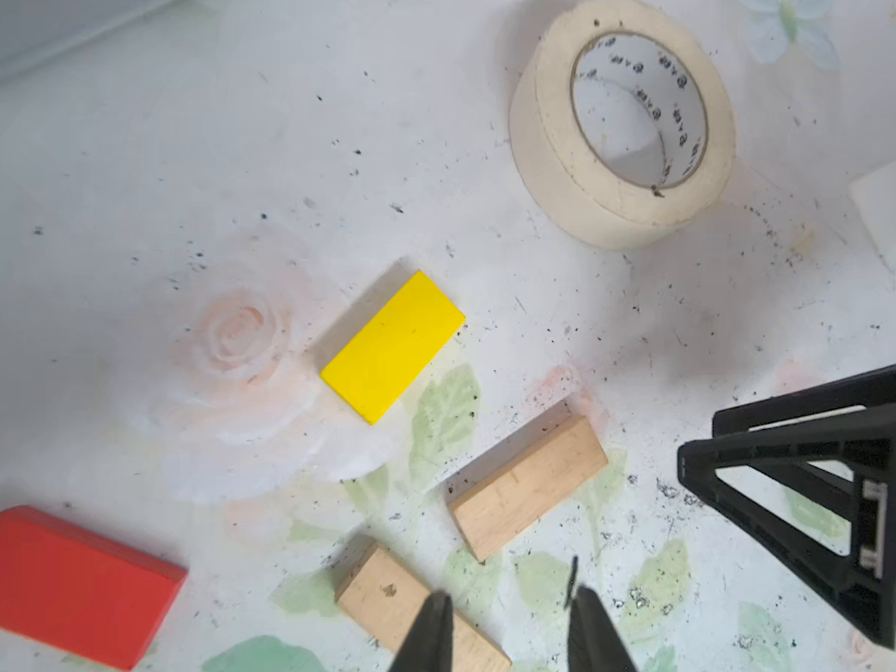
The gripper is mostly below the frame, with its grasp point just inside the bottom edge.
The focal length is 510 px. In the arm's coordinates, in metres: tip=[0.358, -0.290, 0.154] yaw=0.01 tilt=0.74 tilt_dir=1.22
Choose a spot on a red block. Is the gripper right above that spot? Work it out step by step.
Red block: pixel (63, 587)
Going straight down, the gripper lands at: (407, 526)
Offset right in the image ≈ -0.115 m
Offset up in the image ≈ -0.012 m
Image right, in the arm's axes = (cos(yaw), sin(yaw)) = (cos(0.01), sin(0.01)) = (1.000, 0.010)
Image up, in the arm's axes = (-sin(yaw), cos(yaw)) = (-0.010, 1.000)
Move = offset right × image right + offset up × image up = -0.115 × (1.000, 0.010) + (-0.012) × (-0.010, 1.000) = (-0.115, -0.013) m
Goal = tip + move = (0.358, -0.290) + (-0.115, -0.013) = (0.243, -0.303) m
Distance to move = √((-0.115)² + (-0.013)²) = 0.116 m
Lined up (within 0.02 m)? 0.116 ≥ 0.02, so no
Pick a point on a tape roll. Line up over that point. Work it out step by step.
Tape roll: pixel (623, 122)
Going straight down, the gripper lands at: (407, 526)
Offset right in the image ≈ 0.115 m
Offset up in the image ≈ 0.205 m
Image right, in the arm's axes = (cos(yaw), sin(yaw)) = (cos(0.01), sin(0.01)) = (1.000, 0.010)
Image up, in the arm's axes = (-sin(yaw), cos(yaw)) = (-0.010, 1.000)
Move = offset right × image right + offset up × image up = 0.115 × (1.000, 0.010) + 0.205 × (-0.010, 1.000) = (0.113, 0.206) m
Goal = tip + move = (0.358, -0.290) + (0.113, 0.206) = (0.471, -0.084) m
Distance to move = √(0.113² + 0.206²) = 0.235 m
Lined up to begin with (within 0.02 m)? 0.235 ≥ 0.02, so no
